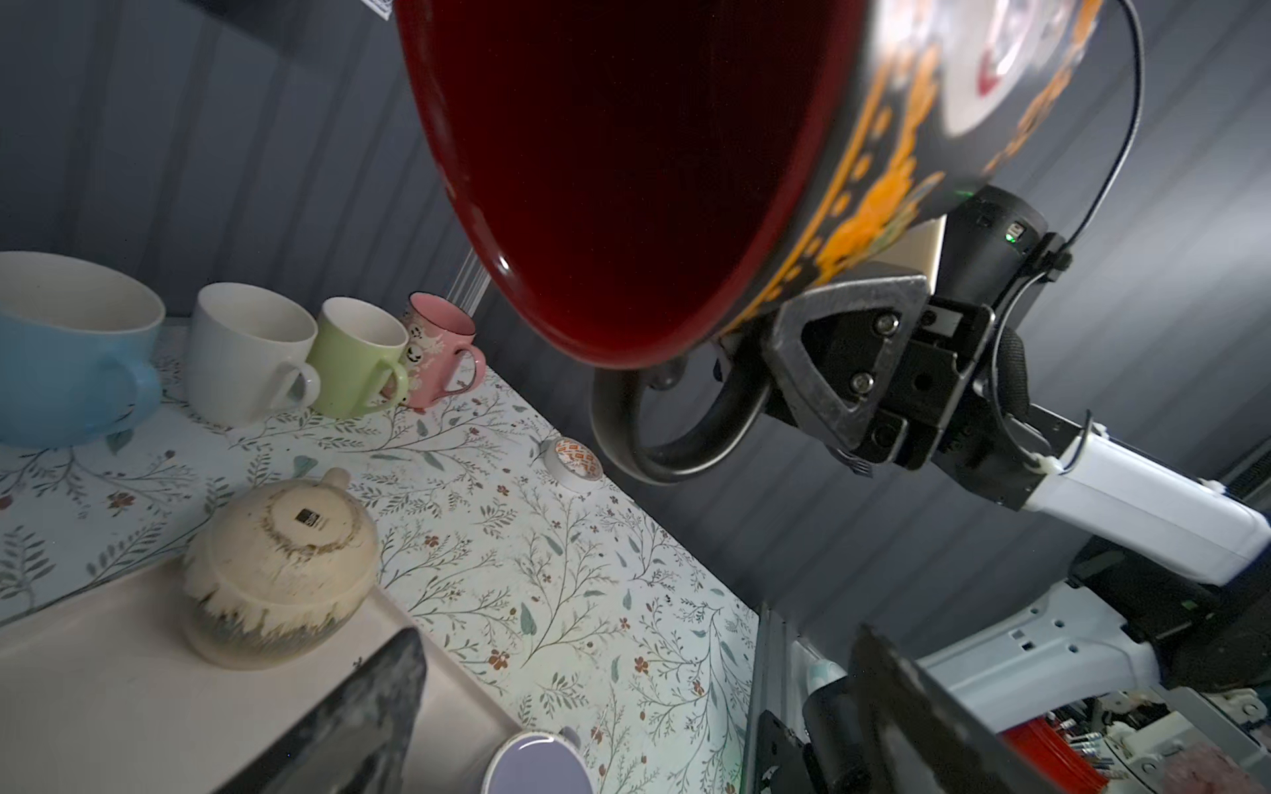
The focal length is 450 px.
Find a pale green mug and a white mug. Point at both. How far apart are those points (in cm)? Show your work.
Pale green mug: pixel (359, 343), depth ≈ 44.1 cm
White mug: pixel (249, 376), depth ≈ 37.5 cm
Difference in the image plane ≈ 6.3 cm
Depth difference = 44.1 - 37.5 = 6.6 cm
Total distance = √(difference in the image plane² + depth difference²) = √(6.3² + 6.6²) = 9.1 cm
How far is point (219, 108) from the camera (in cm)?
40.8
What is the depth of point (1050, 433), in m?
0.258
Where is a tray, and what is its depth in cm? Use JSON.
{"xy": [121, 712], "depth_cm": 23.5}
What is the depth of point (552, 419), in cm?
81.5
